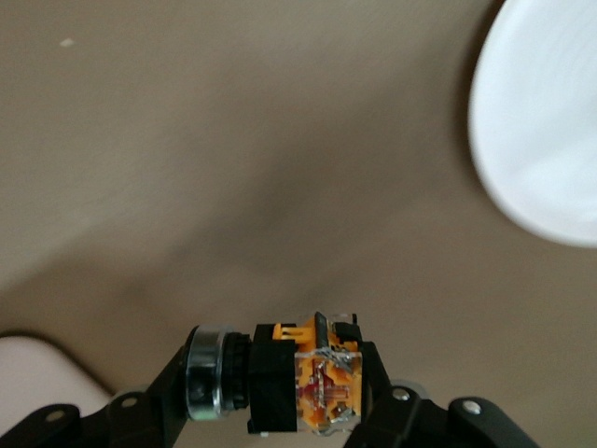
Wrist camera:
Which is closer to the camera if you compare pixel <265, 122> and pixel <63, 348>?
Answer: pixel <265, 122>
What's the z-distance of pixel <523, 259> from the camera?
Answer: 24.7 cm
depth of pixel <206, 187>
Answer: 24.2 cm
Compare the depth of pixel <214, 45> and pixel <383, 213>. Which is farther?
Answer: pixel <383, 213>
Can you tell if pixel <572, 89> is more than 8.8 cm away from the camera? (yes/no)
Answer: yes
